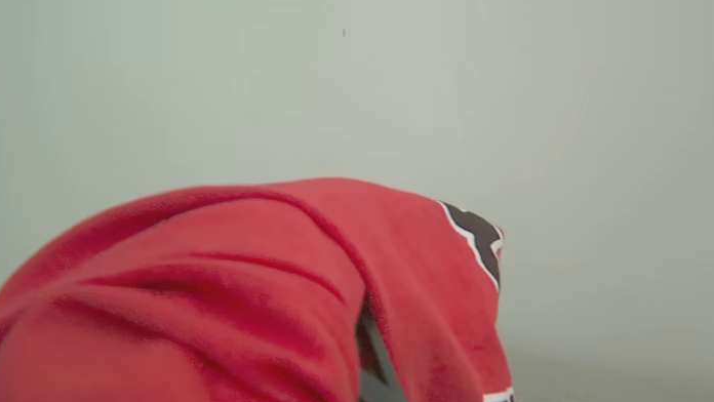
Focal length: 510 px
Input: Camera distance of point (580, 322)? Roughly is fine. Tell me briefly.
Output: The camera is separated from point (580, 322) by 74 cm.
Input: Estimate the distance that separates point (580, 322) and point (540, 342). Roughly is fine. Tell me briefly.
Output: A string stretched from point (580, 322) to point (540, 342) would measure 6 cm.
Input: Give me the range from the camera to point (599, 298). Roughly is fine. Tell me briefly.
Output: Point (599, 298) lies at roughly 73 cm from the camera.
Input: If you stretched a string from point (383, 101) straight to point (599, 298), how long would it be? Roughly is fine. Tell me briefly.
Output: Point (383, 101) and point (599, 298) are 42 cm apart.
